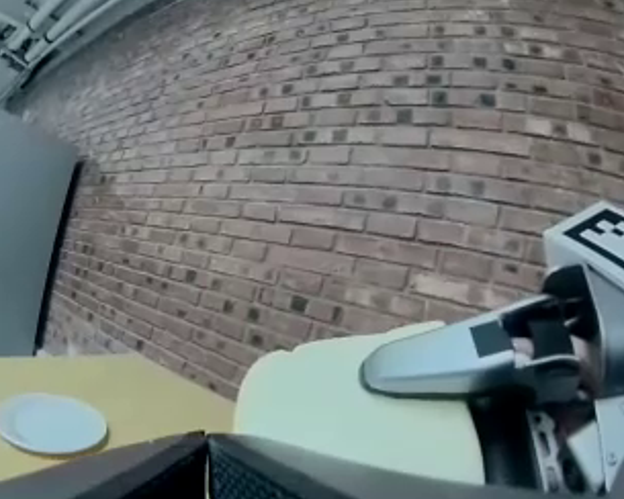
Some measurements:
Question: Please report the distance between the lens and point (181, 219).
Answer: It's about 101.3 centimeters away.

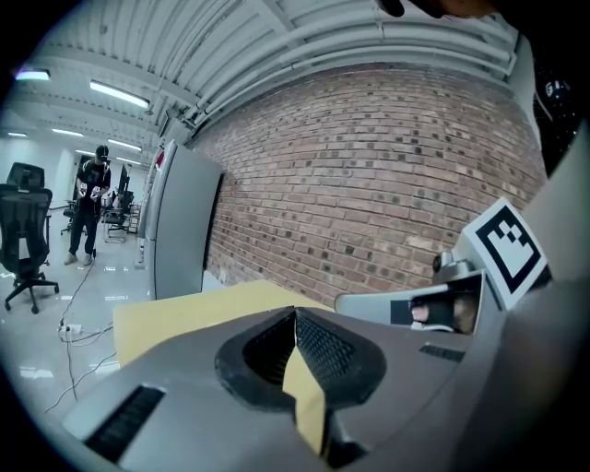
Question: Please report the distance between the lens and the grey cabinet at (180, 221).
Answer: It's about 105.9 centimeters away.

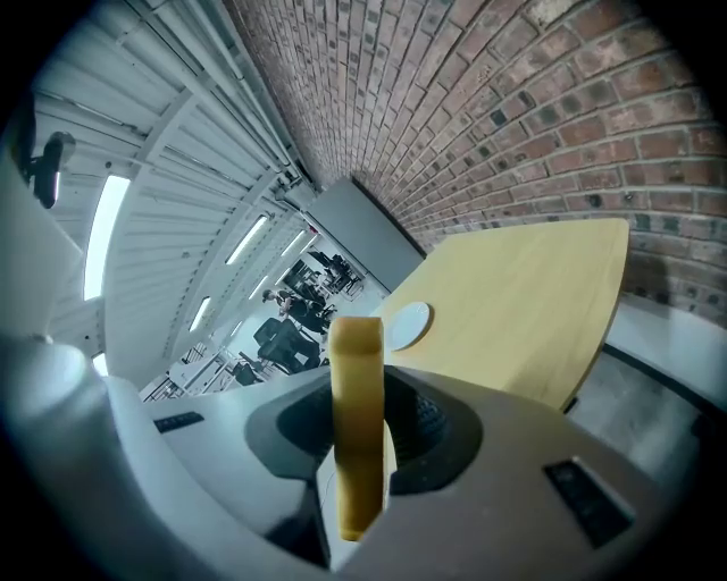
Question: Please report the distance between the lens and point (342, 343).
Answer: It's about 8.5 centimeters away.

